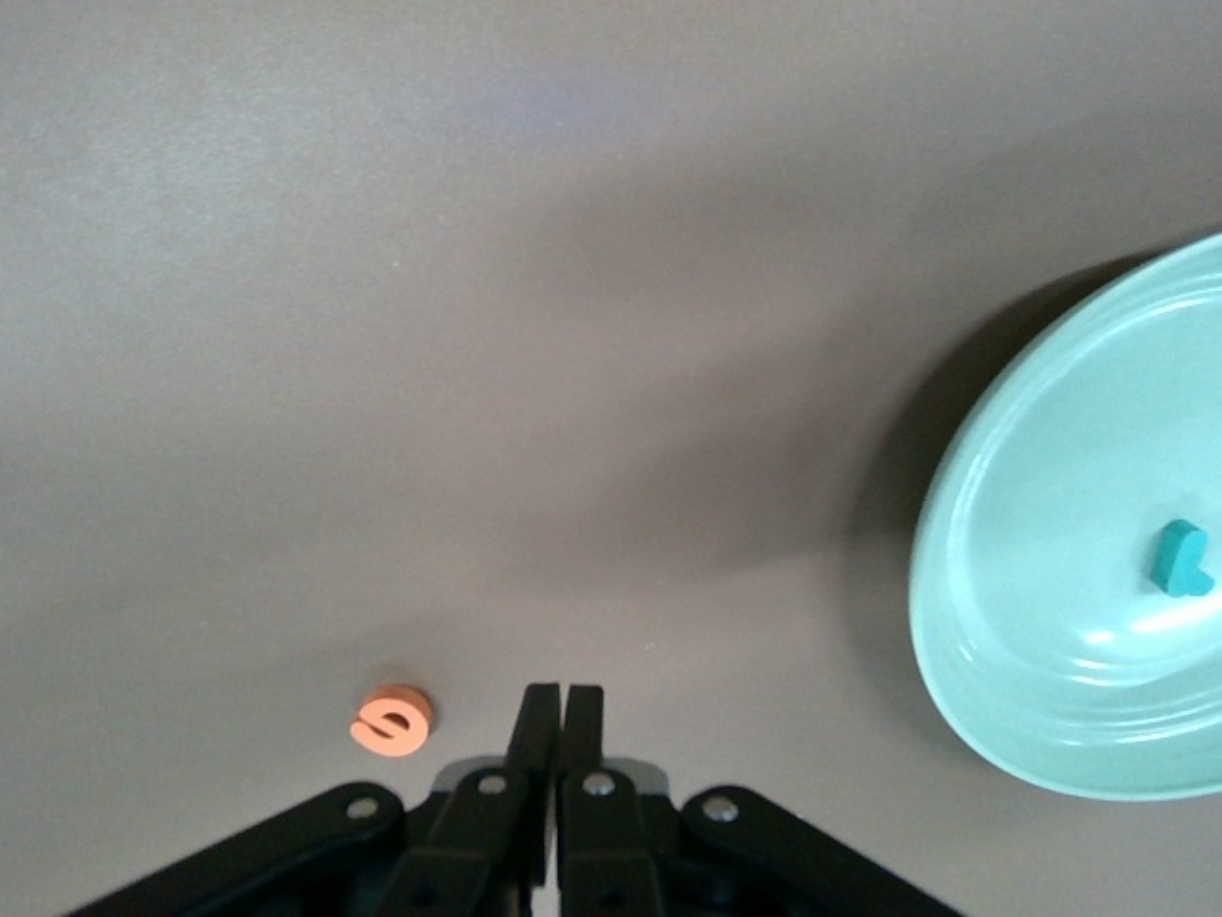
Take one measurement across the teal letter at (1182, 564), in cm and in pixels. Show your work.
Actual size ≈ 2.6 cm
Opposite edges: (1182, 520), (1182, 597)
Apparent size = 597 - 520 = 77 px
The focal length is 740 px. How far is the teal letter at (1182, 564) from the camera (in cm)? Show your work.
Distance from the camera = focal length × actual size / apparent size = 740 × 2.6 / 77 = 25.0 cm
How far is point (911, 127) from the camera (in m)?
0.200
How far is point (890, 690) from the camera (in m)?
0.269
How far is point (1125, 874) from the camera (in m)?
0.309
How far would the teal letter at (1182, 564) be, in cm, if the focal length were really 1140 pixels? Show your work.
Distance from the camera = focal length × actual size / apparent size = 1140 × 2.6 / 77 = 38.5 cm
